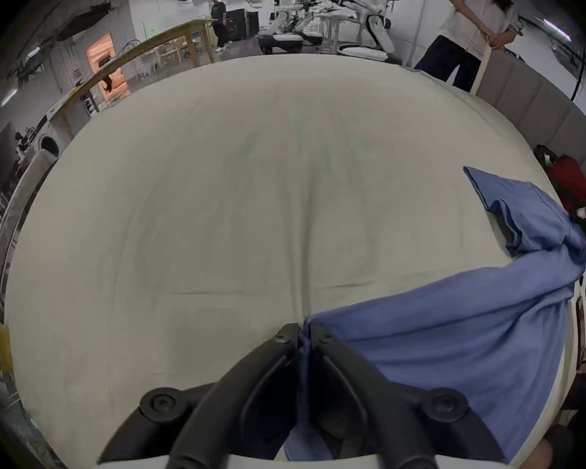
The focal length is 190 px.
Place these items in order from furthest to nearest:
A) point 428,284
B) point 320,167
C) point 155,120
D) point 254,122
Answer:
point 155,120
point 254,122
point 320,167
point 428,284

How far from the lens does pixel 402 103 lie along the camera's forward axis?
0.845 feet

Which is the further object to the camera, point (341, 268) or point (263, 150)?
point (263, 150)

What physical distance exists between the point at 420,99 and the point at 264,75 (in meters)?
0.343

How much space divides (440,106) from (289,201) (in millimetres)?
440

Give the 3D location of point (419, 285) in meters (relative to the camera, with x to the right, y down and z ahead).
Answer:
(0.088, 0.035, 0.113)

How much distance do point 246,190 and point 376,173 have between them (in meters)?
0.114

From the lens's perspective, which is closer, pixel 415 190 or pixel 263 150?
pixel 415 190

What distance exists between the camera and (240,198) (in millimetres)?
148

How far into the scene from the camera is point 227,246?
132 millimetres

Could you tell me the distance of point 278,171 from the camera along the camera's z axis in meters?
0.161

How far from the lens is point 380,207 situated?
0.141 meters

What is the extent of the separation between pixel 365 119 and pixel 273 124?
120 mm

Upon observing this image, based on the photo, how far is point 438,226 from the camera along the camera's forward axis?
5.20 inches

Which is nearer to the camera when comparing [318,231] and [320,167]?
[318,231]

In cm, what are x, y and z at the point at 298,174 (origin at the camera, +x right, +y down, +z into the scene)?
(0.5, -5.0, 15.8)

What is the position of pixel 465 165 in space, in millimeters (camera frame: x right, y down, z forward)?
(226, -94, 177)

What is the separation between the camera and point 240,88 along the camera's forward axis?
29.1 cm

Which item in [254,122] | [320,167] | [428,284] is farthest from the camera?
[254,122]

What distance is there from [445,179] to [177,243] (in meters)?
0.264

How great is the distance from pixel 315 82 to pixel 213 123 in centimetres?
21.6

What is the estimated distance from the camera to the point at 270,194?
148 mm

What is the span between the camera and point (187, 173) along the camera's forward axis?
0.168m
